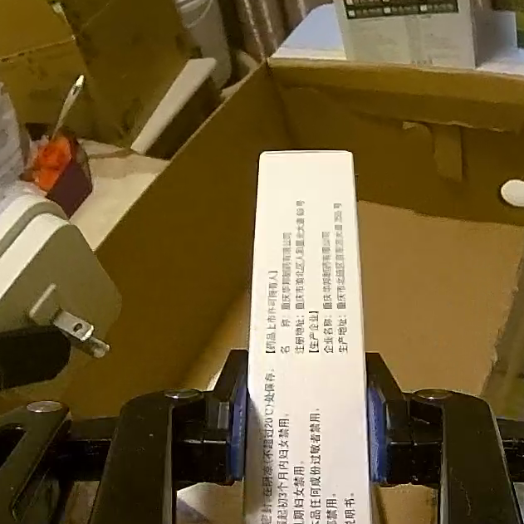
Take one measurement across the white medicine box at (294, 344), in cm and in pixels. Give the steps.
True size ≈ 2.3 cm
Edges: (247, 344), (364, 344)
Apparent size = 364 − 247 = 117 px
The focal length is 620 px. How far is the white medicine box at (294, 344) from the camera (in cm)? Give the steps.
Distance from the camera = focal length × true size ÷ apparent size = 620 × 2.3 ÷ 117 = 12.2 cm
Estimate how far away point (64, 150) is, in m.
1.094
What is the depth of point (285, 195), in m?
0.145
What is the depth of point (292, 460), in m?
0.108
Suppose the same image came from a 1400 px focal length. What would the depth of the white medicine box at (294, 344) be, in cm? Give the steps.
Distance from the camera = focal length × true size ÷ apparent size = 1400 × 2.3 ÷ 117 = 27.5 cm
